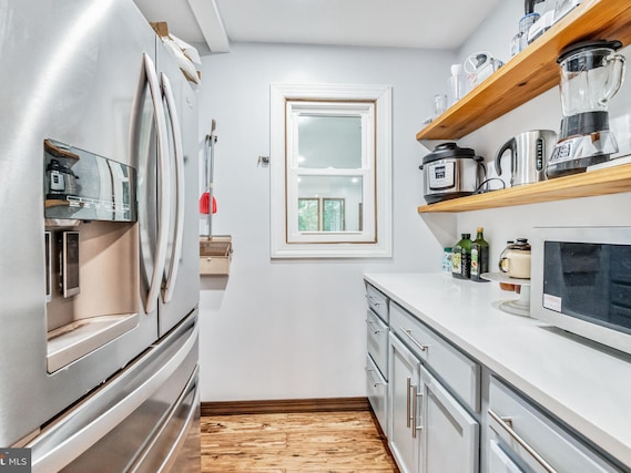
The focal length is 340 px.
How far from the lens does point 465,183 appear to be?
6.18 feet

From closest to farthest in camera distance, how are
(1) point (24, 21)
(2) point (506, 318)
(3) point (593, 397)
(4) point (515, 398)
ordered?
(1) point (24, 21) → (3) point (593, 397) → (4) point (515, 398) → (2) point (506, 318)

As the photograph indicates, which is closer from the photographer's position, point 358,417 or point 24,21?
point 24,21

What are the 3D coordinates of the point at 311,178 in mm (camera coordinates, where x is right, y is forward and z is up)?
(-32, 2304, 393)

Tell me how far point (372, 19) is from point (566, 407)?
2.03m

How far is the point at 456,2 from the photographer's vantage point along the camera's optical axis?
5.96 ft

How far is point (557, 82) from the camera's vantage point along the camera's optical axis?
1.41 m

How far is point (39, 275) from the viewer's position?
540 millimetres

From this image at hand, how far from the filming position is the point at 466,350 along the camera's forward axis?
0.97 meters

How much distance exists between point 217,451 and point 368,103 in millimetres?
2280

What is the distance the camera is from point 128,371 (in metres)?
0.78

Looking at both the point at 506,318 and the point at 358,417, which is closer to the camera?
the point at 506,318

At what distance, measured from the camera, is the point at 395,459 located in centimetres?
164

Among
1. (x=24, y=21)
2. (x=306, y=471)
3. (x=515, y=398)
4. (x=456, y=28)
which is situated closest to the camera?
(x=24, y=21)

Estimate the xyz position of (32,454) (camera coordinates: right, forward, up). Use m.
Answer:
(-0.45, 0.53, -0.34)

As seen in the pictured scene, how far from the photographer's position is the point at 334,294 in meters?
2.24

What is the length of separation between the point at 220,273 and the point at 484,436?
159 centimetres

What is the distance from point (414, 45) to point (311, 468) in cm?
255

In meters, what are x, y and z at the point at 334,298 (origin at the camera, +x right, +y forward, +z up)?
(0.12, 2.24, -0.41)

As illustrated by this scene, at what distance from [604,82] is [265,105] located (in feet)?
5.53

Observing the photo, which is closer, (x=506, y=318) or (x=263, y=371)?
(x=506, y=318)

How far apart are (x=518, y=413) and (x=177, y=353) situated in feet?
3.04

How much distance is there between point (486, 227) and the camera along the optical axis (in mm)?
1971
